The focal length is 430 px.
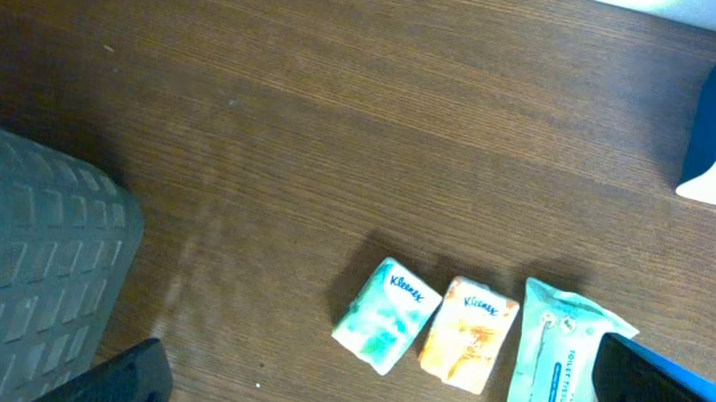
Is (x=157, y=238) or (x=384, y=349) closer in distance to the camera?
(x=384, y=349)

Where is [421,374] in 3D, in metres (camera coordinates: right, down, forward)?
(0.052, 0.143, 0.347)

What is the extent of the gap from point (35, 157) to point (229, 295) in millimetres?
171

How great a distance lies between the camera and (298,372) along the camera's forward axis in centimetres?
35.9

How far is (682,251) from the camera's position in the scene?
13.07 inches

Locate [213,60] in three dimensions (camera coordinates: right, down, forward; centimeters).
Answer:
(-12.9, -12.6, 39.5)

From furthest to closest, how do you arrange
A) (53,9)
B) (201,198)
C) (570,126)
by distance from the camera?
(53,9) → (201,198) → (570,126)

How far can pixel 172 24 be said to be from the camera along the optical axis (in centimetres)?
40.3

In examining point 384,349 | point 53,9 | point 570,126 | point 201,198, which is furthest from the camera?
point 53,9

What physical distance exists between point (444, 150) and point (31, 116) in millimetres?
375

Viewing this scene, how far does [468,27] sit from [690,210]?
0.240 metres

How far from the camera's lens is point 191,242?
0.381m

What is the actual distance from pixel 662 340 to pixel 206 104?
1.417 ft

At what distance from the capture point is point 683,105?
0.342 metres

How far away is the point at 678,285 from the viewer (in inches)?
12.98

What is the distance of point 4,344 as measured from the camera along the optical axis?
0.253 metres

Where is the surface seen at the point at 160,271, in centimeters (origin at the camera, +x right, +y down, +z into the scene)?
(-17.0, 6.1, 38.2)

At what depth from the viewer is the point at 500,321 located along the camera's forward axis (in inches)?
12.57

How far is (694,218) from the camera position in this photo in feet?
1.093

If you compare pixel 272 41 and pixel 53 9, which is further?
pixel 53 9

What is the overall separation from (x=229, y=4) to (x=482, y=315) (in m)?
0.347

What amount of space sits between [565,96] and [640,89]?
0.208 ft

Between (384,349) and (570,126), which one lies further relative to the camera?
(570,126)
